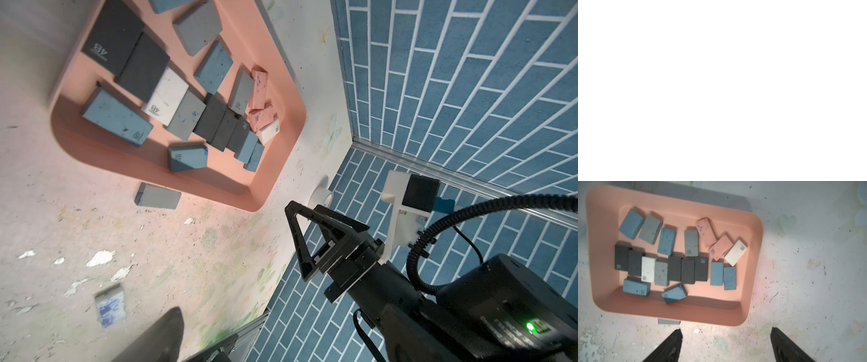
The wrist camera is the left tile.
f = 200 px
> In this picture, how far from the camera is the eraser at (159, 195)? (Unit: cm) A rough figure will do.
23
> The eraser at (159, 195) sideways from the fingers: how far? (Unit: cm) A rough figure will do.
14 to the left
